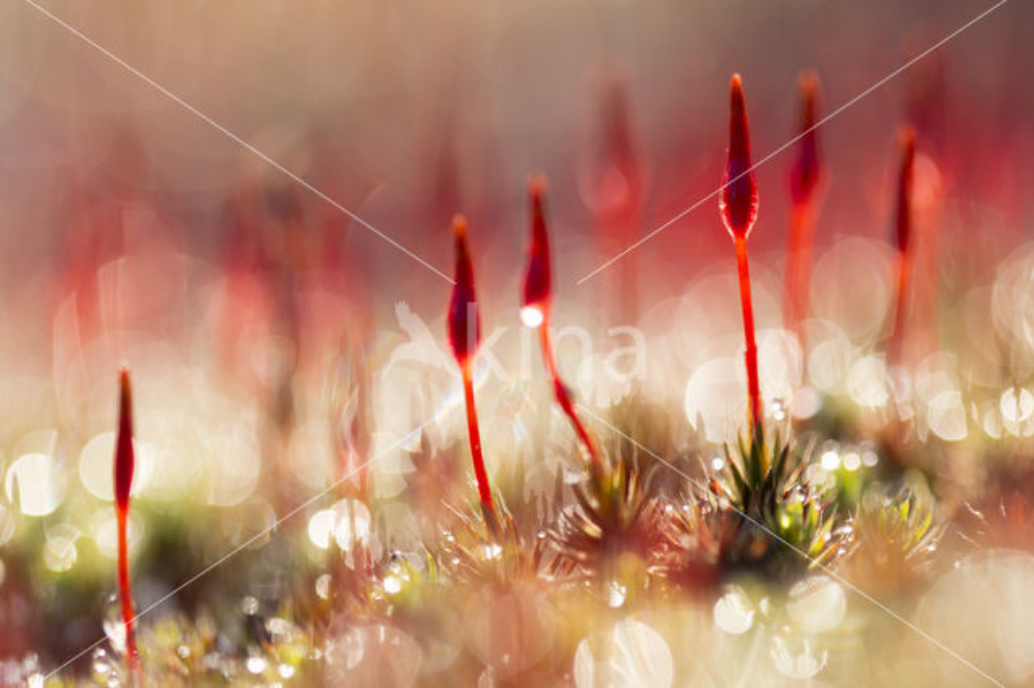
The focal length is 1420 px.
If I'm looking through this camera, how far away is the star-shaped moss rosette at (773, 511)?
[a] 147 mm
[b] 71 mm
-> [b]
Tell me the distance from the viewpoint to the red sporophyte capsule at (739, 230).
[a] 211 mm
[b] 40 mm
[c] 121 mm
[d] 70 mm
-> [d]
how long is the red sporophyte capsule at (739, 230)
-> 18 mm
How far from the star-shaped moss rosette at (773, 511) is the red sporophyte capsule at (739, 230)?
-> 14 mm
